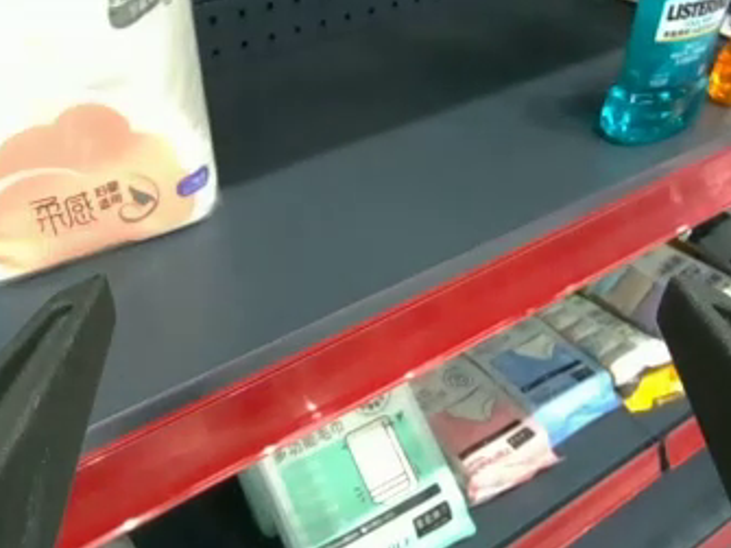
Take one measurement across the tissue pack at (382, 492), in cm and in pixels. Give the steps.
Physical size ≈ 18.0 cm
Edges: (285, 543), (444, 461)
Apparent size = sqrt((444 - 285)^2 + (543 - 461)^2) = 179 px
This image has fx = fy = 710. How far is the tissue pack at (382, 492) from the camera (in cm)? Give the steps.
Distance from the camera = focal length * physical size / apparent size = 710 * 18.0 / 179 = 71.4 cm
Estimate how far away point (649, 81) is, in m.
0.448
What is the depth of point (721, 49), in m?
0.558
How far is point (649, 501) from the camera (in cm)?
119.6
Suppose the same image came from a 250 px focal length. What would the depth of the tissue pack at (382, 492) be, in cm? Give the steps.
Distance from the camera = focal length * physical size / apparent size = 250 * 18.0 / 179 = 25.1 cm
